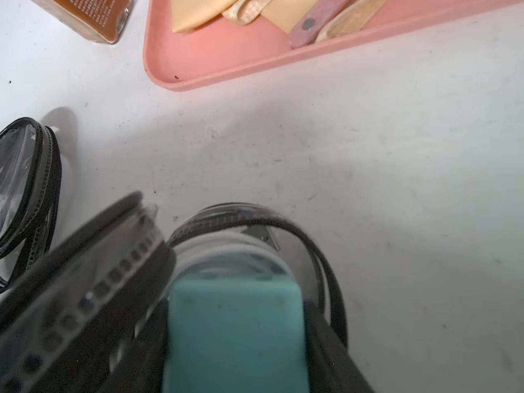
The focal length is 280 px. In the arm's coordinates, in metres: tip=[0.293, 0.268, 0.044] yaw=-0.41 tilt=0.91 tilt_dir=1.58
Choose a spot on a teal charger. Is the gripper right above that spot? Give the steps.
Teal charger: pixel (234, 353)
Where the gripper would land: (237, 314)
Error right in the picture: about 0.008 m
Error up in the picture: about -0.006 m
Picture right, in the arm's axes = (cos(yaw), sin(yaw)) = (cos(-0.41), sin(-0.41)) = (0.917, -0.399)
Picture up, in the arm's axes = (-sin(yaw), cos(yaw)) = (0.399, 0.917)
Move = error right * picture right + error up * picture up = 0.008 * (0.917, -0.399) + (-0.006) * (0.399, 0.917) = (0.005, -0.009) m
New position = tip + move = (0.293, 0.268) + (0.005, -0.009) = (0.298, 0.259) m
Distance to move = sqrt(0.005^2 + (-0.009)^2) = 0.010 m
Lined up (within 0.02 m)? 0.010 < 0.02, so yes
